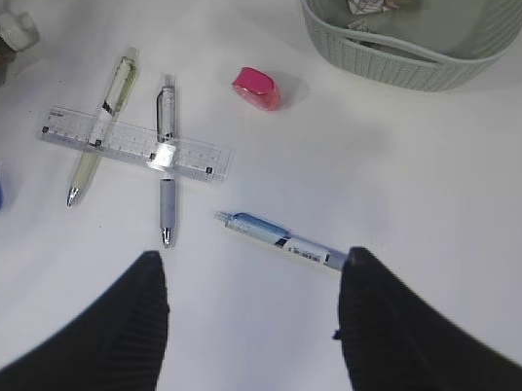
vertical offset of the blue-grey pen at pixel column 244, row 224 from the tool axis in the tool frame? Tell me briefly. It's 127 millimeters down.
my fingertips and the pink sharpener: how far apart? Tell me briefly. Approximately 268 millimeters.
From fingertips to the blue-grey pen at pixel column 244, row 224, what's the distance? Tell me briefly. approx 258 millimeters
